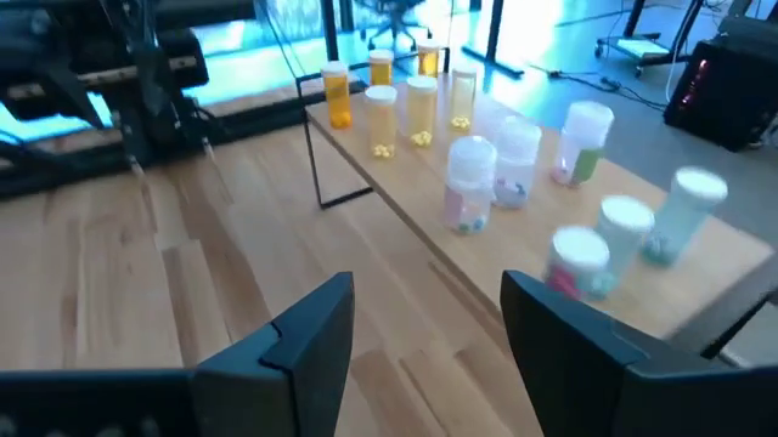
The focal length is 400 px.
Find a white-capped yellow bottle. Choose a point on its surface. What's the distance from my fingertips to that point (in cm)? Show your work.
Where the fingertips would meet: at (435, 286), depth: about 10.9 cm
White-capped yellow bottle: at (379, 95), depth: about 32.6 cm
Forward = object depth - fingertip depth = 32.6 - 10.9 = 21.7 cm
Right of the fingertips: about -2.5 cm
Down from the fingertips: about -12.1 cm
Straight-line distance = sqrt(forward^2 + right^2 + down^2) = sqrt(21.7^2 + (-2.5)^2 + (-12.1)^2) = 25.0 cm
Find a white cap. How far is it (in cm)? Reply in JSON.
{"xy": [579, 244], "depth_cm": 20.2}
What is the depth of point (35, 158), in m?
0.543
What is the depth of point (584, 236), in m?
0.208
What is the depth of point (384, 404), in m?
0.338
